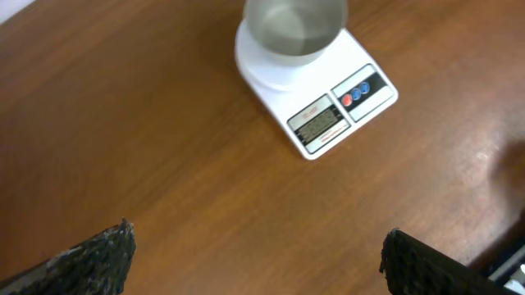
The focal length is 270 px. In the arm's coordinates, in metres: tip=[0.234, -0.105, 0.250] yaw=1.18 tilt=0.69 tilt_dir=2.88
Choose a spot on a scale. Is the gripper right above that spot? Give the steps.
Scale: pixel (323, 97)
Where the gripper would land: (282, 218)
Error right in the image: about 0.056 m
Error up in the image: about 0.157 m
Image right, in the arm's axes = (cos(yaw), sin(yaw)) = (cos(1.18), sin(1.18)) = (0.381, 0.925)
Image up, in the arm's axes = (-sin(yaw), cos(yaw)) = (-0.925, 0.381)
Move = error right * image right + error up * image up = 0.056 * (0.381, 0.925) + 0.157 * (-0.925, 0.381) = (-0.124, 0.112) m
Goal = tip + move = (0.234, -0.105) + (-0.124, 0.112) = (0.110, 0.007) m
Distance to move = sqrt((-0.124)^2 + 0.112^2) = 0.167 m
Lined up (within 0.02 m)? 0.167 >= 0.02, so no
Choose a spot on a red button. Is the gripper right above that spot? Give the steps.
Red button: pixel (347, 98)
Where the gripper would land: (282, 218)
Error right in the image: about 0.088 m
Error up in the image: about 0.155 m
Image right, in the arm's axes = (cos(yaw), sin(yaw)) = (cos(1.18), sin(1.18)) = (0.381, 0.925)
Image up, in the arm's axes = (-sin(yaw), cos(yaw)) = (-0.925, 0.381)
Move = error right * image right + error up * image up = 0.088 * (0.381, 0.925) + 0.155 * (-0.925, 0.381) = (-0.110, 0.140) m
Goal = tip + move = (0.234, -0.105) + (-0.110, 0.140) = (0.124, 0.035) m
Distance to move = sqrt((-0.110)^2 + 0.140^2) = 0.178 m
Lined up (within 0.02 m)? 0.178 >= 0.02, so no
